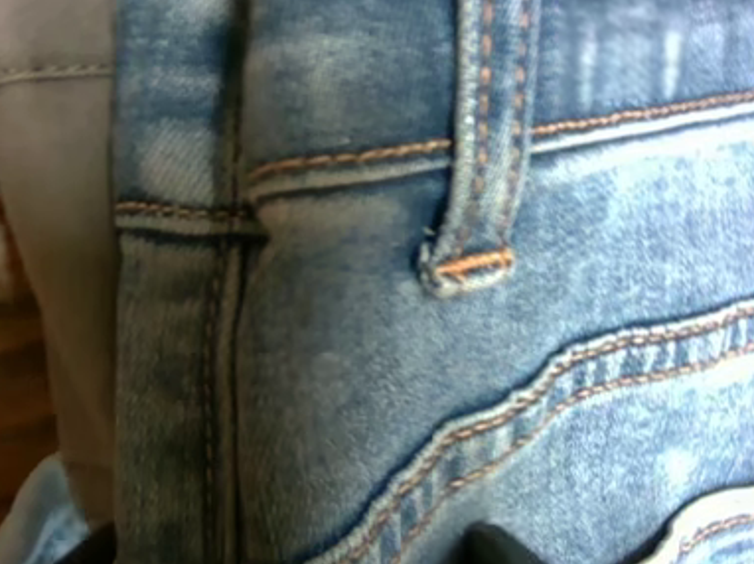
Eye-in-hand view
**Question:** Of right or left, which half of the picture lacks the part of the jeans seen at column 622, row 367?
A: right
B: left
**Answer:** B

**Question:** To get the jeans seen at column 622, row 367 more centred, should the arm rotate the camera a bit left?
A: no
B: yes
**Answer:** A

